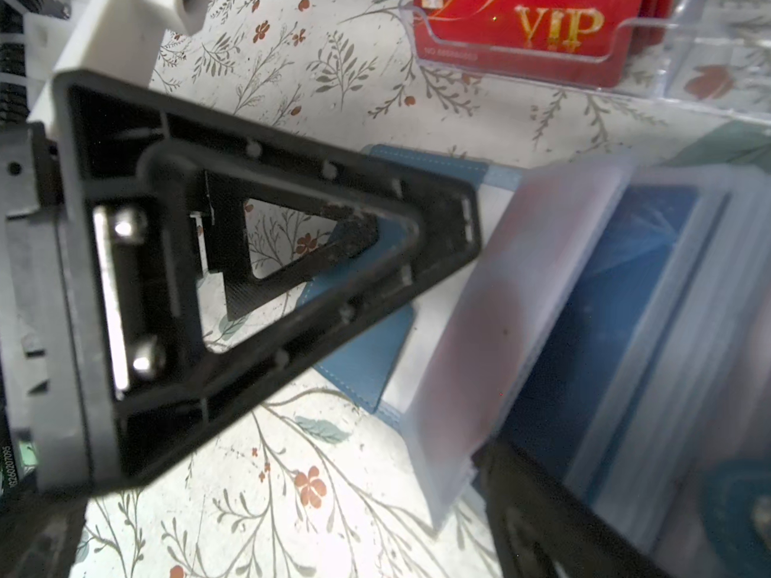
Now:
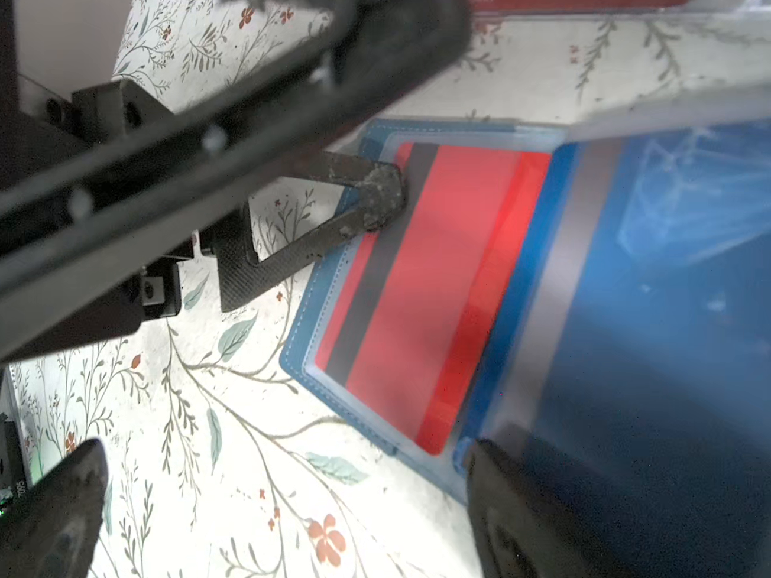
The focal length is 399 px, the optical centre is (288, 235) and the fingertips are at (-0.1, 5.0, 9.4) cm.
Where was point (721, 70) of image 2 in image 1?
[634, 140]
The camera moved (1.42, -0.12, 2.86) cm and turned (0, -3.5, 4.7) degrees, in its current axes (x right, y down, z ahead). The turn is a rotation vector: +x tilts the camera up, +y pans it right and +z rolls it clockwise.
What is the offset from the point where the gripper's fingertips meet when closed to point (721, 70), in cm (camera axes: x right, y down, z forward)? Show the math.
Same point in image 1: (634, 140)
Lens distortion: small
With the camera's turn undone = (634, 140) rotated by (0, 3.5, -4.7) degrees = (669, 104)
Parallax in x = 669 - 721 = -52 px
Pixels from centre = 669 - 288 = 381 px
Depth = (focal length · move right - pixels from centre · move ahead) / parallax = (399 · 1.42 - 381 · 2.86) / (-52) = (566.58 - 1089.66) / (-52) = -523.08 / (-52) = 10.1 cm
Right of the camera ≈ 11.0 cm
Down from the camera ≈ -3.9 cm
From the fingertips = (right, down, depth) - fingertips = (11.0, -3.9, 10.1) - (-0.1, 5.0, 9.4) = (11.1, -8.9, 0.7) cm
Between the fingers? no
